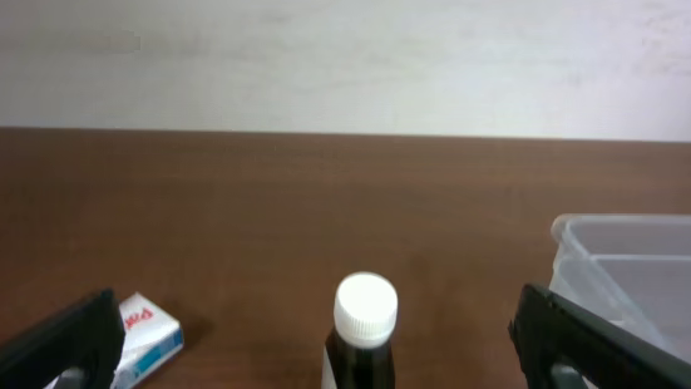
[request] Considering only the image's vertical axis, to reach the dark glossy bottle, which way does the container at 637,267 need to move?
[reply] down
[request] From the gripper, is the dark glossy bottle toward the right or left edge of the image?
[reply] right
[request] Relative to the container at 637,267, is the dark glossy bottle on the left or the right in the image?
[reply] left
[request] Destination is the container at 637,267. Moving the dark glossy bottle there: closer to the camera or farther from the camera?
[reply] farther
